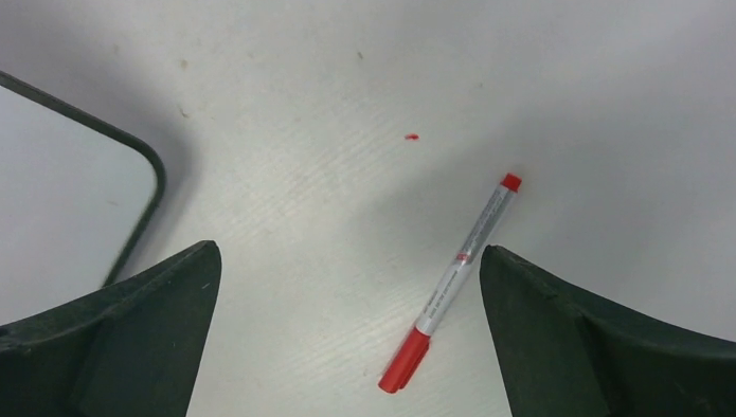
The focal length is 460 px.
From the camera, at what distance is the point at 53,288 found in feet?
0.833

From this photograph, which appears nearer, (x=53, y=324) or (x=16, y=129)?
(x=53, y=324)

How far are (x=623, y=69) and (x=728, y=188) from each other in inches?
3.19

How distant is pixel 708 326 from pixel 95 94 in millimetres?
375

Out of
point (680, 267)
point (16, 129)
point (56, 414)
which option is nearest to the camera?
point (56, 414)

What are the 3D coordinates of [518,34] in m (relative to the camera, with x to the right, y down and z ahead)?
(0.079, -0.092, 0.241)

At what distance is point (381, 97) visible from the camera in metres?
0.254

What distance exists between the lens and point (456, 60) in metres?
0.246

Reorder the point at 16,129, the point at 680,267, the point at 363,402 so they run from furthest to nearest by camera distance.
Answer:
the point at 363,402, the point at 680,267, the point at 16,129

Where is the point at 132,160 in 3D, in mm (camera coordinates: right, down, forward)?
(-127, -26, 243)

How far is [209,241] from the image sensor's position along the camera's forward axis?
0.479 feet

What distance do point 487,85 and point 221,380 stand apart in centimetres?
23.9

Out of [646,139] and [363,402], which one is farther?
[363,402]

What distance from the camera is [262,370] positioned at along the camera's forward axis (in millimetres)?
286

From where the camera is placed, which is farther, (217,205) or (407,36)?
(217,205)

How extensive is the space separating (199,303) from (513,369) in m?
0.087

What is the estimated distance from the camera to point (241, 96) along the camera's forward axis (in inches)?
10.44

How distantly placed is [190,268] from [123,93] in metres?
0.203

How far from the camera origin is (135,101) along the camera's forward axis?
275mm

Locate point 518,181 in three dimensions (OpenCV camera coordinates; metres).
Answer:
(0.081, -0.015, 0.248)

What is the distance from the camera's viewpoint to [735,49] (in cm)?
22.7

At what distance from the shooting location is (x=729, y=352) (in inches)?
2.49

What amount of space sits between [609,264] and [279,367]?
20.0 centimetres
